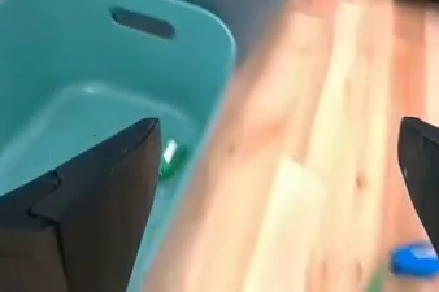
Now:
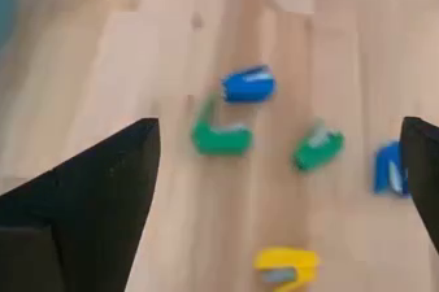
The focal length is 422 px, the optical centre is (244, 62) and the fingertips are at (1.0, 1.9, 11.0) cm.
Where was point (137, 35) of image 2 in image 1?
[305, 189]
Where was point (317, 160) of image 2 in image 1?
out of view
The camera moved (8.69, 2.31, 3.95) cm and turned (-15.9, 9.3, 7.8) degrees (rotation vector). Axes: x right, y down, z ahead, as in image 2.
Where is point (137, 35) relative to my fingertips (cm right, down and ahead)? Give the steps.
Match in image 1: (305, 189)
Lens distortion: small
Without the rotation = (305, 189) rotated by (15.9, -9.3, -7.8) degrees = (243, 63)
Parallax in x = 243 - 137 = 106 px
Pixels from centre = 243 - 244 = -1 px
Depth = (focal length × move right - pixels from centre × move ahead) / parallax = (422 × 8.69 - (-1) × 3.95) / 106 = (3667.18 - (-3.95)) / 106 = 3671.13 / 106 = 34.6 cm
Right of the camera = (x - centre x) × depth / focal length = (137 - 244) × 34.6 / 422 = -8.8 cm
Down from the camera = (y - centre y) × depth / focal length = (35 - 62) × 34.6 / 422 = -2.2 cm
From the fingertips = (right, down, depth) - fingertips = (-8.8, -2.2, 34.6) - (1.0, 1.9, 11.0) = (-9.8, -4.1, 23.6) cm
Between the fingers? no
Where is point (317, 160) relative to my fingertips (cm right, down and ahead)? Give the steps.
Match in image 1: out of view, so can't triangulate
Depth by eye ≈ 29.9 cm
Right of the camera = (x - centre x) × depth / focal length = (317 - 244) × 29.9 / 422 = 5.2 cm
Down from the camera = (y - centre y) × depth / focal length = (160 - 62) × 29.9 / 422 = 6.9 cm
From the fingertips = (right, down, depth) - fingertips = (5.2, 6.9, 29.9) - (1.0, 1.9, 11.0) = (4.2, 5.0, 18.9) cm
Between the fingers? no
